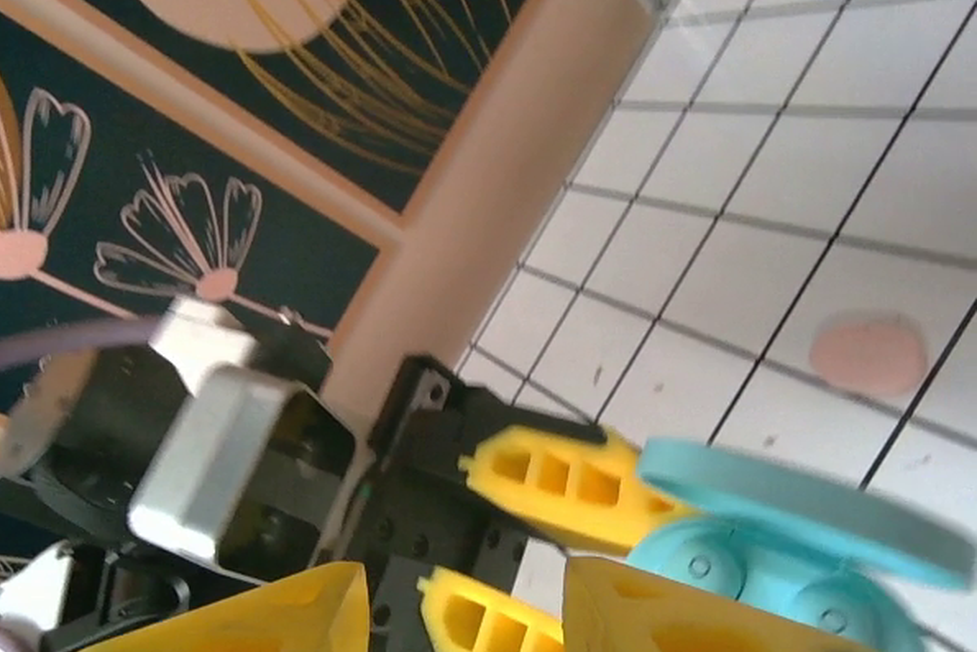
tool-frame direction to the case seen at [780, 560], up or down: down
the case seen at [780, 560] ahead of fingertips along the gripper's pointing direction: 0.034 m
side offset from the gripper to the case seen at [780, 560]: right: 0.067 m
